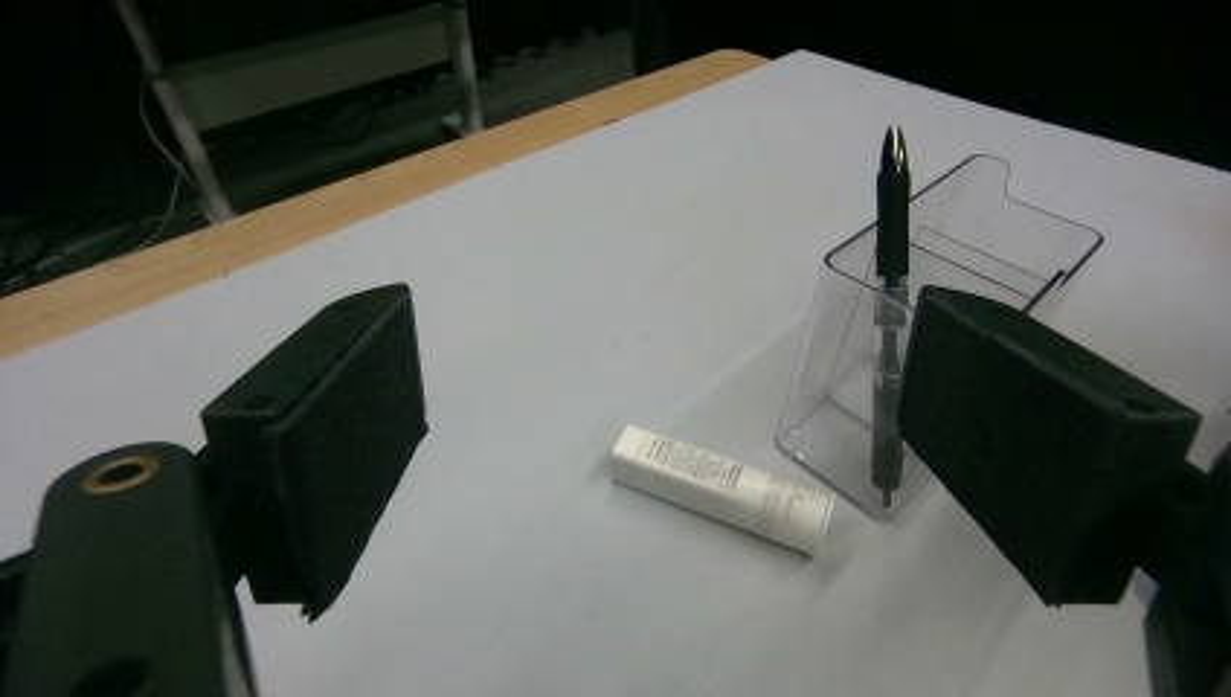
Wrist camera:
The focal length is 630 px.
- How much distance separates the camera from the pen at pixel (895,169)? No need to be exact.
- 22 cm or so.
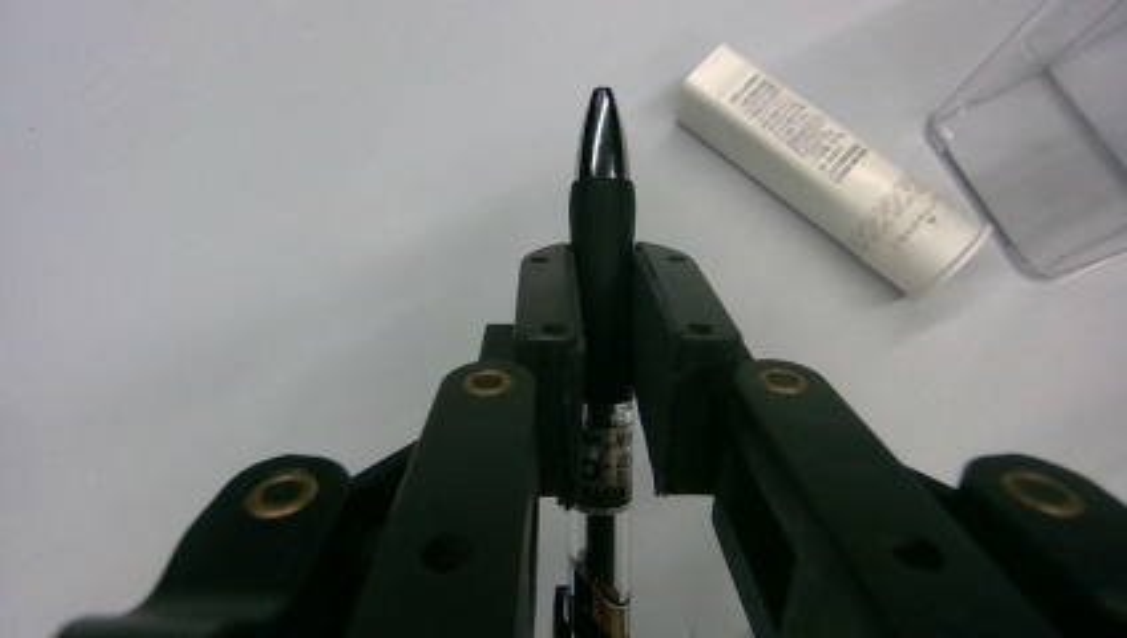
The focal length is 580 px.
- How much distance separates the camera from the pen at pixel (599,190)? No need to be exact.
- 11 cm or so.
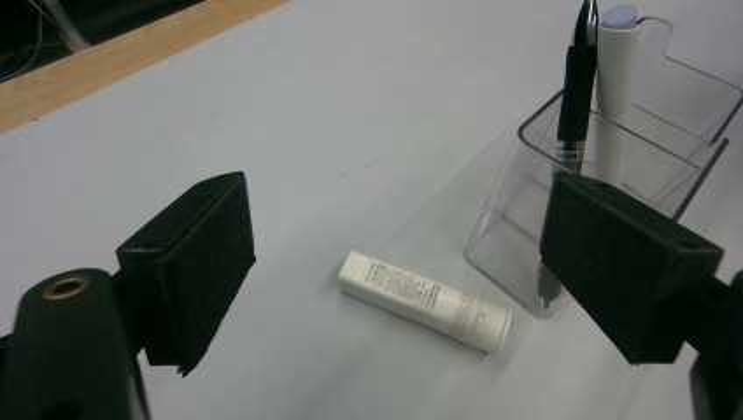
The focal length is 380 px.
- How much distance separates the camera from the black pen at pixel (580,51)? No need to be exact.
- 15 cm or so.
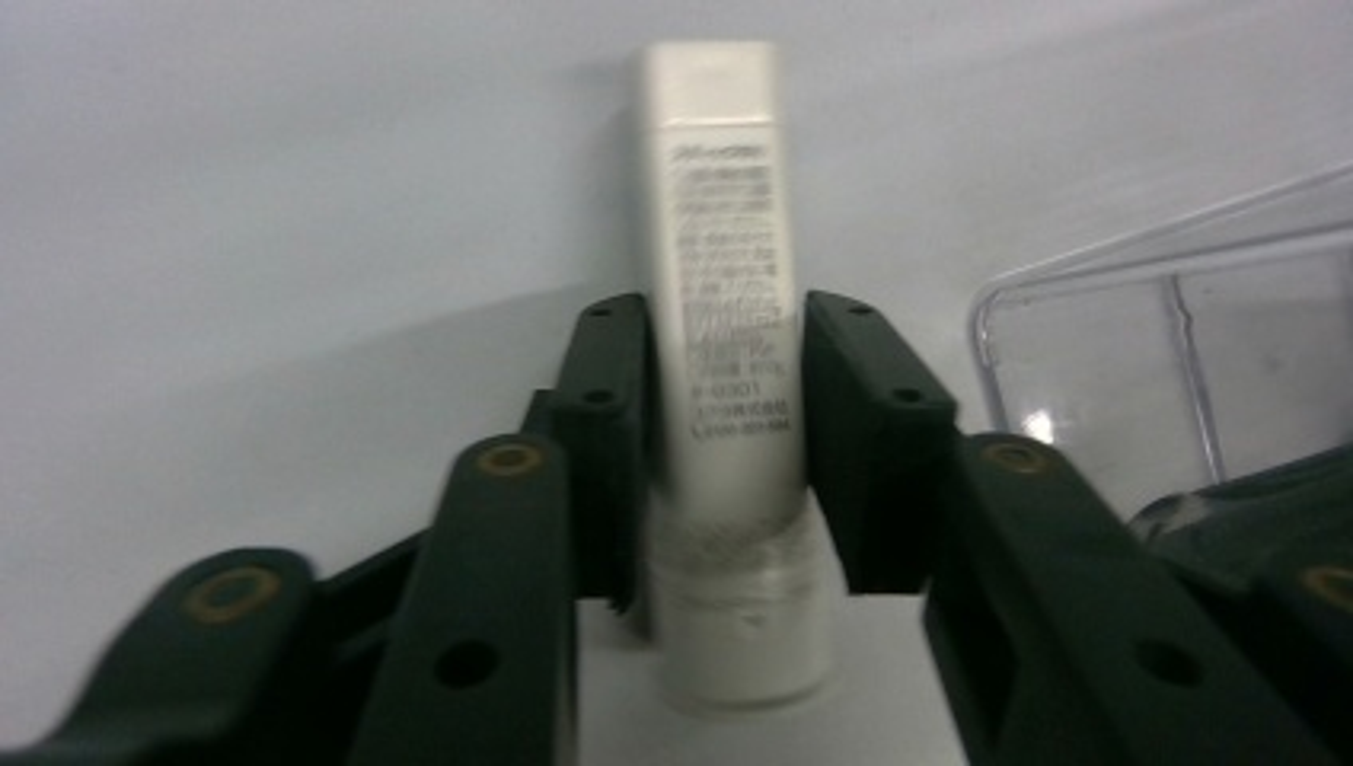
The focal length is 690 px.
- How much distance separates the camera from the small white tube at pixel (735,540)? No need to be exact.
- 9 cm or so.
